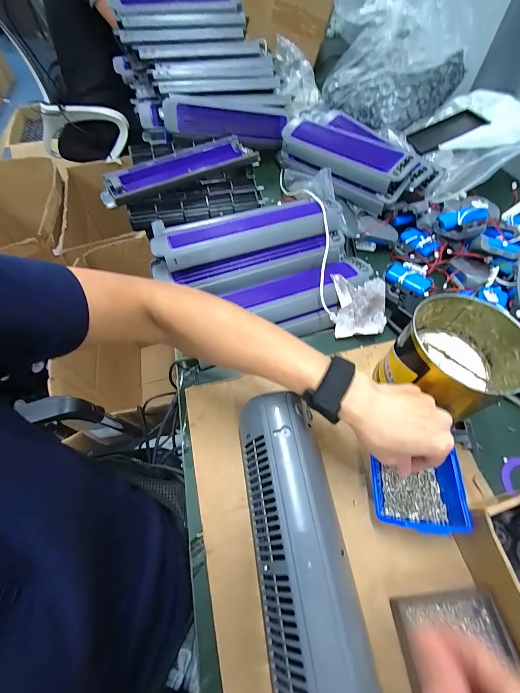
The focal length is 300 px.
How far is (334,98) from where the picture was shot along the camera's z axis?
2.195 ft

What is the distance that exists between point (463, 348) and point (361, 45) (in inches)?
26.60

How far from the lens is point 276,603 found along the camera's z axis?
0.800 ft

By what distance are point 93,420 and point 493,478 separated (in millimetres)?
591

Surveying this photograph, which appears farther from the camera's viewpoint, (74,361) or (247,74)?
(74,361)

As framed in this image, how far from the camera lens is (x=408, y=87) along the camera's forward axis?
598 mm

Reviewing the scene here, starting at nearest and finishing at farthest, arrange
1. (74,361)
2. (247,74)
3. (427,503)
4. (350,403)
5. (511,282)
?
(350,403)
(427,503)
(511,282)
(247,74)
(74,361)

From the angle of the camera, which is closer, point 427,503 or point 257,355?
point 257,355

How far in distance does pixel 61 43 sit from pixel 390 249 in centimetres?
133.8

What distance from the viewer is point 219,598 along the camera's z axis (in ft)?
0.967

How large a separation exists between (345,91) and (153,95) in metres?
0.422

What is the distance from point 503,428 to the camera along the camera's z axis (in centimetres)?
37.6

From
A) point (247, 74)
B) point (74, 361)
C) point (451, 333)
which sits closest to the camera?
point (451, 333)

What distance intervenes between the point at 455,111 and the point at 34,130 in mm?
2055

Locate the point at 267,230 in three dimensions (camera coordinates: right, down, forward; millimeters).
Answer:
(11, -173, 441)

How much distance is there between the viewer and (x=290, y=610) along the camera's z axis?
0.759 feet

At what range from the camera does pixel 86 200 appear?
107.0 centimetres

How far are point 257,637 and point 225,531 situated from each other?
0.093m

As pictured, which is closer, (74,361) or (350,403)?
(350,403)

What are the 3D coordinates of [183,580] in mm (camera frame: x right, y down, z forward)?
(-87, 268, 339)

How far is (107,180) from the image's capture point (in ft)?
1.613

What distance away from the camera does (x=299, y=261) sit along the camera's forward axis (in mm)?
455

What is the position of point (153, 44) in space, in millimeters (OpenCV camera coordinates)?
(-208, -587, 575)
